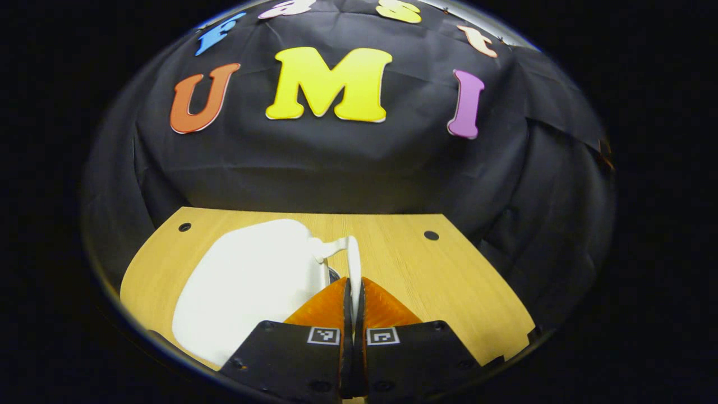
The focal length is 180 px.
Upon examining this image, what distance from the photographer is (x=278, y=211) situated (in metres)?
0.538

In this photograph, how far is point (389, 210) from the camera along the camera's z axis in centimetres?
60.5

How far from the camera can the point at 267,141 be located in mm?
418

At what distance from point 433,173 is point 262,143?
546 millimetres

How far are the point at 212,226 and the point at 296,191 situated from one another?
314 mm

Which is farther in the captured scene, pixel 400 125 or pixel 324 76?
pixel 400 125

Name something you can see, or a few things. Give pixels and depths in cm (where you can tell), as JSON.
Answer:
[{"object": "small white suitcase", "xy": [247, 286]}, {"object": "wooden table", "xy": [443, 269], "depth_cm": 40.0}]

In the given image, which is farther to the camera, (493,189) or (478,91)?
(493,189)

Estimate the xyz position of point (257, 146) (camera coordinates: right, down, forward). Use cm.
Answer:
(-28.3, -18.6, 42.0)

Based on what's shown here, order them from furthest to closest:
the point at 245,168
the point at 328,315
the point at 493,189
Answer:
the point at 493,189, the point at 245,168, the point at 328,315

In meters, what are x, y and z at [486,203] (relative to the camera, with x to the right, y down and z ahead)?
(0.566, -0.001, 0.642)

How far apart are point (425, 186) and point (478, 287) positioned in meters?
0.403

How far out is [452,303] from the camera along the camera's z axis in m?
0.301

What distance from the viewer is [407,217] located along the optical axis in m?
0.612

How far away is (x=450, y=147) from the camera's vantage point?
512 mm

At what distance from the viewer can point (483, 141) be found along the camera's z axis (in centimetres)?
50.2

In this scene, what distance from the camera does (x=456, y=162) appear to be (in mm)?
542

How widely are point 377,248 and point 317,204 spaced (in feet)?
0.795
